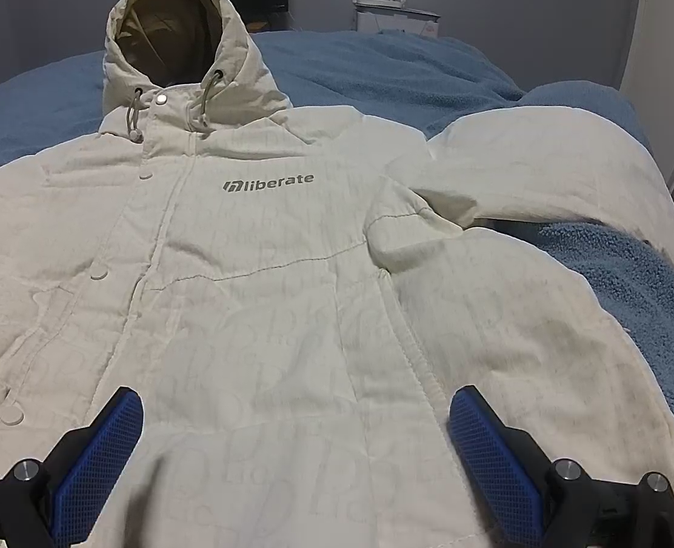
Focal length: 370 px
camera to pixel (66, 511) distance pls about 52mm
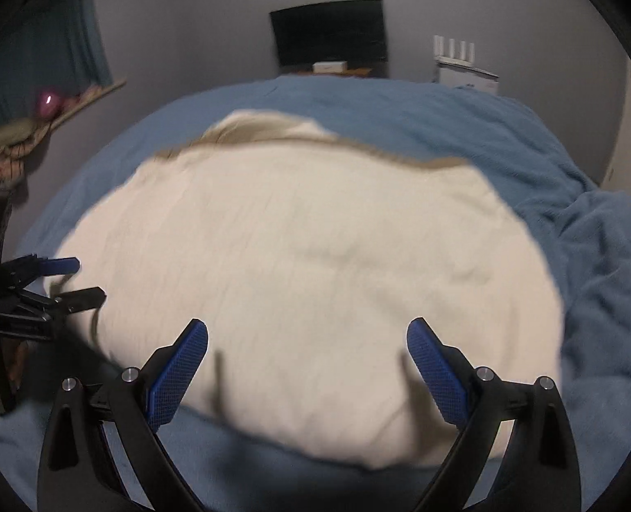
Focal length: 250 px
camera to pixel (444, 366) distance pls about 74mm
